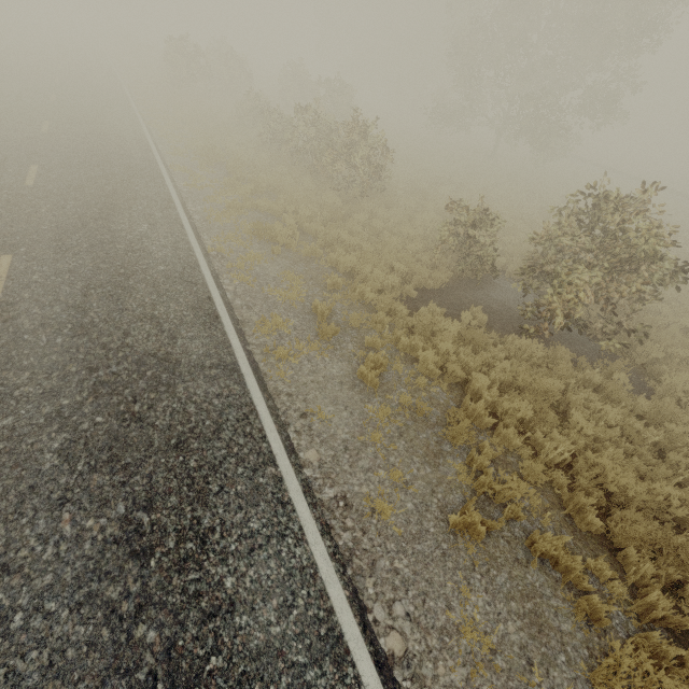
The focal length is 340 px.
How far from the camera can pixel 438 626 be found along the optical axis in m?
3.86

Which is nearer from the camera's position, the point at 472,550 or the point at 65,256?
the point at 472,550

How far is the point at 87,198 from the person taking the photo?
31.5 ft

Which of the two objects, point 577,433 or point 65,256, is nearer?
point 577,433

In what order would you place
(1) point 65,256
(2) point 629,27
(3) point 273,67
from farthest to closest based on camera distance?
(3) point 273,67, (2) point 629,27, (1) point 65,256

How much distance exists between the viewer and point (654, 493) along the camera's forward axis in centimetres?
553

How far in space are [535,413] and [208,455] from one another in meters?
5.72

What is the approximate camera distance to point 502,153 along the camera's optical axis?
107 ft

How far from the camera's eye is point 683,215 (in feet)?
80.6

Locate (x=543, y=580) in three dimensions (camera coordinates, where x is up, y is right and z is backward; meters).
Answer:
(-3.04, 2.55, -4.43)

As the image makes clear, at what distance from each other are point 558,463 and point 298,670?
5269 mm

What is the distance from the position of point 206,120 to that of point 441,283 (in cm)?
1835

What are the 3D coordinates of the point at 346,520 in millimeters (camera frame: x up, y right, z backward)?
(-2313, 21, -4527)

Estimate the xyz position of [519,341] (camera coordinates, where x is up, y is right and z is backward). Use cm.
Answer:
(6, 405, -797)

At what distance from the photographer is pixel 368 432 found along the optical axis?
5691 millimetres

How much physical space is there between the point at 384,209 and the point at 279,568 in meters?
12.8

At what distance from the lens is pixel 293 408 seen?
574 centimetres

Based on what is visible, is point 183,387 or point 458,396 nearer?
point 183,387

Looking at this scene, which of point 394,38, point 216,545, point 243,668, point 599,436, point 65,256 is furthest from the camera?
point 394,38

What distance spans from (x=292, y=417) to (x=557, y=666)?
4349mm
